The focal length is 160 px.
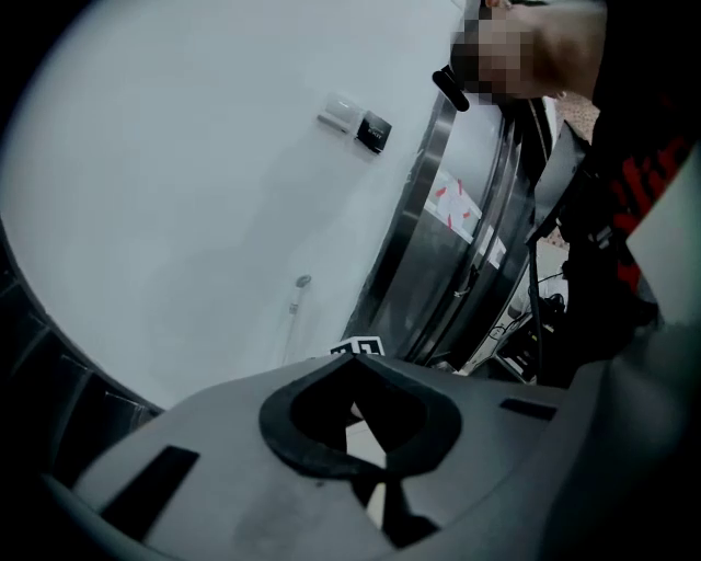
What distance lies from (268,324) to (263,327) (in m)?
0.018

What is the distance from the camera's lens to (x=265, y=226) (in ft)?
1.161

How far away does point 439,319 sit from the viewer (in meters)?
1.165

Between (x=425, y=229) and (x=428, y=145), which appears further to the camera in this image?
(x=425, y=229)

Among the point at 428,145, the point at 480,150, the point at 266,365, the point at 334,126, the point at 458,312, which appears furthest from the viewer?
the point at 458,312

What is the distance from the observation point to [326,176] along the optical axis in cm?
36.7

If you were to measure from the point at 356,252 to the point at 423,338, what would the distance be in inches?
44.00

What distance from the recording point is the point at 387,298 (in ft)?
2.862

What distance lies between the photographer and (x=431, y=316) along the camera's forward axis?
118.7 cm

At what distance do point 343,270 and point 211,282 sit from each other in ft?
1.169

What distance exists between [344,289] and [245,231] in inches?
12.72

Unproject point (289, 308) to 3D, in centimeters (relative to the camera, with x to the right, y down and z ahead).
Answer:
(-17.7, 8.8, 46.1)

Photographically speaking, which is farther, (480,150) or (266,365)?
(480,150)

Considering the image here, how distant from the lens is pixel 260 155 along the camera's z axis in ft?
0.932

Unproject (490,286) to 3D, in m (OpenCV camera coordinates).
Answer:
(1.581, 0.094, 1.547)

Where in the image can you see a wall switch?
(356,119)

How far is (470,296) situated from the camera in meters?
1.362

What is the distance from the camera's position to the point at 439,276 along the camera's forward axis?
1.016 meters
